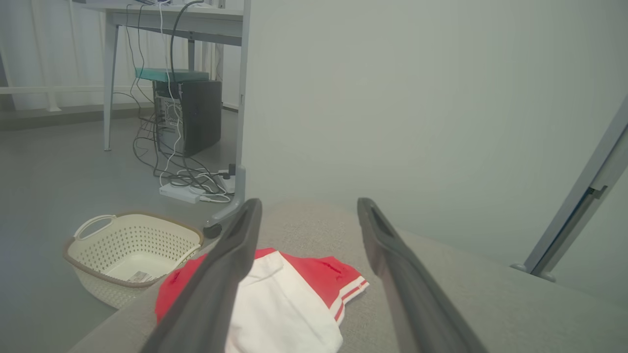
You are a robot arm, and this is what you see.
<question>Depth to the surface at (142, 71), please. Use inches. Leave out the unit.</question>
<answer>46.1</answer>
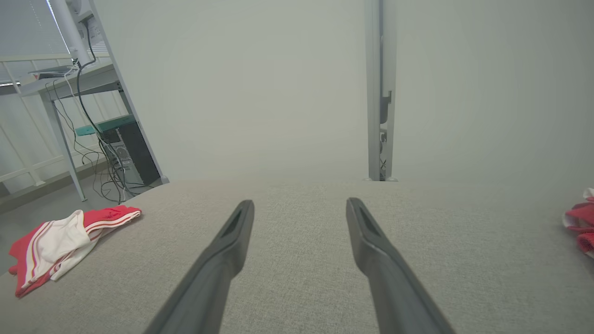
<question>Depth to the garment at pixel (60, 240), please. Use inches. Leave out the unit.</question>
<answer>14.2</answer>
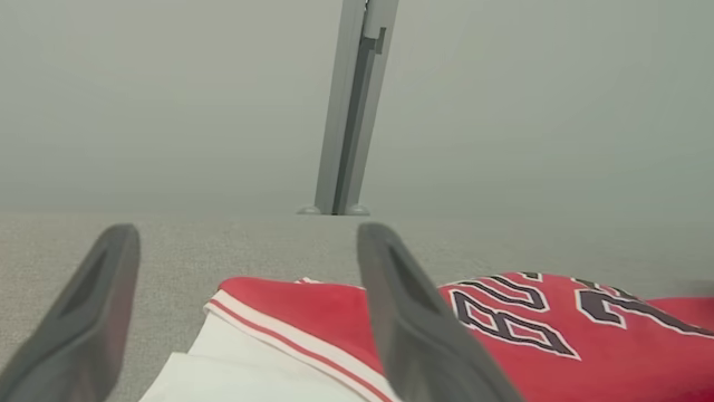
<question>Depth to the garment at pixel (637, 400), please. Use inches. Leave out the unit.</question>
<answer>11.3</answer>
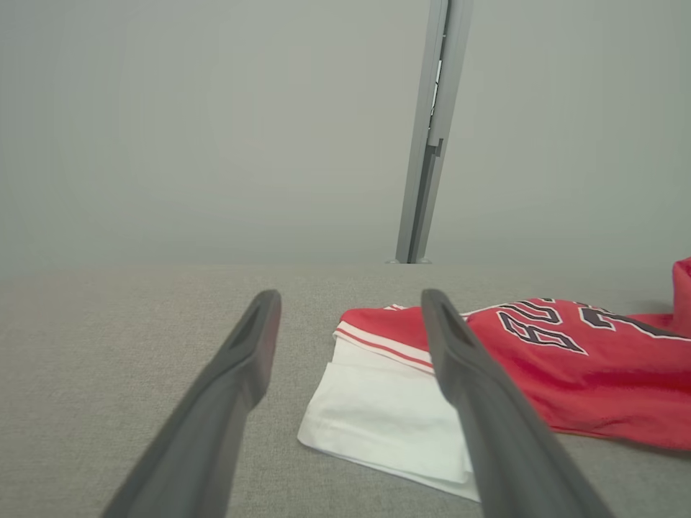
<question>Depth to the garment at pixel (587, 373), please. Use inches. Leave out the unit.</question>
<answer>9.7</answer>
